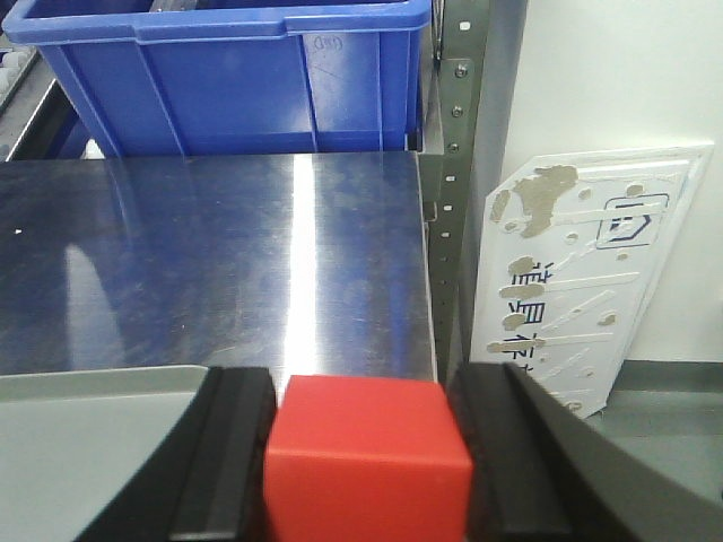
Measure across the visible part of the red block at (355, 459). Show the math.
True size ≈ 3.2 cm
Edge pixels: (266, 459), (470, 459)
Size in the image = 470 - 266 = 204 px
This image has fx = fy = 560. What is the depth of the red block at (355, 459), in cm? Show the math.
Distance = focal length * true size / size in the image = 560 * 3.2 / 204 = 8.8 cm
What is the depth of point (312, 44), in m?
0.480
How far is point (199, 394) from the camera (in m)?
0.098
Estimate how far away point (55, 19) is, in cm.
46.5
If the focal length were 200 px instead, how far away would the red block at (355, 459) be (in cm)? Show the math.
Distance = focal length * true size / size in the image = 200 * 3.2 / 204 = 3.1 cm
